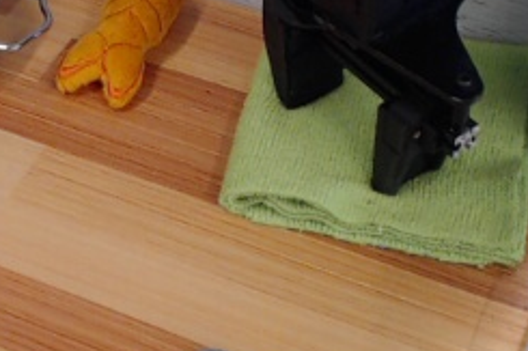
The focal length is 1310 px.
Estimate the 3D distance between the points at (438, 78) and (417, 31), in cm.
2.3
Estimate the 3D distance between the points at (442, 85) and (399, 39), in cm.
2.5
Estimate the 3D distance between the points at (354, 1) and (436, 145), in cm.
5.5
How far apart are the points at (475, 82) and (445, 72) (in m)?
0.010
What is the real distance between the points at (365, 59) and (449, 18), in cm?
3.2
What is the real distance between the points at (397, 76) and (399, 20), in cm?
2.2
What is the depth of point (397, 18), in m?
0.429
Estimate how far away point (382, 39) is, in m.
0.429
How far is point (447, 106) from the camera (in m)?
0.421
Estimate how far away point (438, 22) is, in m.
0.432
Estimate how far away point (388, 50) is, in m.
0.426
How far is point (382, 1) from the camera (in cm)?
41.8
